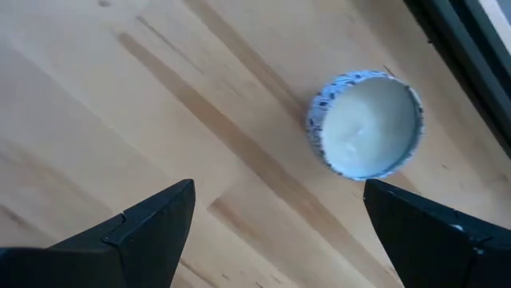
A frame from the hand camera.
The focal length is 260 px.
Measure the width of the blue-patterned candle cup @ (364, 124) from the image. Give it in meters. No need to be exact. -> 0.06 meters
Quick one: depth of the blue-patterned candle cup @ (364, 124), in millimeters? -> 145 millimeters
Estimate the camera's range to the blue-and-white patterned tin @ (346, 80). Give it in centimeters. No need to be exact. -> 14 centimeters
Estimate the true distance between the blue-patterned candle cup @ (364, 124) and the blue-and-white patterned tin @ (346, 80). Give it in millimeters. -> 28 millimeters
